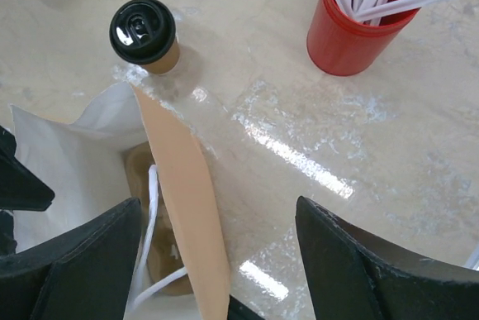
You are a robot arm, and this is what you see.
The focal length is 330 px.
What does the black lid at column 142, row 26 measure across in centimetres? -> ~8.7 cm
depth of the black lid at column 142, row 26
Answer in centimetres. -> ~41.2 cm
